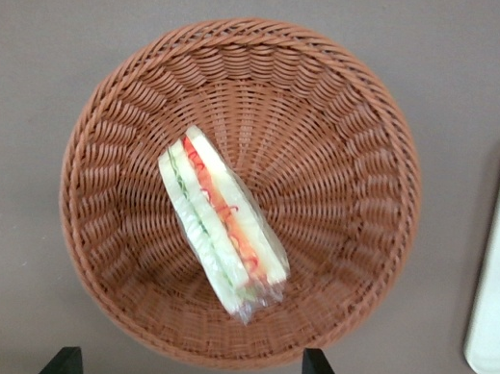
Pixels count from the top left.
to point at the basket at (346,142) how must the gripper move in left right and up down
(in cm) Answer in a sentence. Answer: The end effector points straight at the basket at (346,142) after shifting 12.1 cm to the right and 10.3 cm up.
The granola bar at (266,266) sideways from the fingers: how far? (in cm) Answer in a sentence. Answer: I don't see any granola bar in this image.
